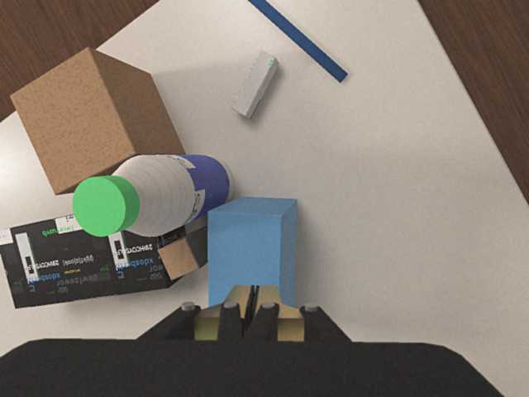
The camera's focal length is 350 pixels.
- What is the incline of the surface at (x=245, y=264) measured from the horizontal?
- 0°.
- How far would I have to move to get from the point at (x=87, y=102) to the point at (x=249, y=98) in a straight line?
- 11.9 cm.
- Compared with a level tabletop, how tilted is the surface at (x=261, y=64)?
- 0°.
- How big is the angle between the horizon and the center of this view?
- 76°.
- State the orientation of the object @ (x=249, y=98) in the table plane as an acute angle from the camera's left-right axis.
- 61°.
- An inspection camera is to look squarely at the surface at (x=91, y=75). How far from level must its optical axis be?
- 90°.
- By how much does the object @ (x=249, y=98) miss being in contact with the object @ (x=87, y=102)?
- 6.0 cm.
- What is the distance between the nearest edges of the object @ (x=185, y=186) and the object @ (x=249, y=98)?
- 4.4 cm.
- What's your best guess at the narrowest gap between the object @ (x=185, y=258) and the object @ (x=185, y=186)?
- 1.0 cm.
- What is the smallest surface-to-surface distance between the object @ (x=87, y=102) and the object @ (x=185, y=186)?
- 0.7 cm.
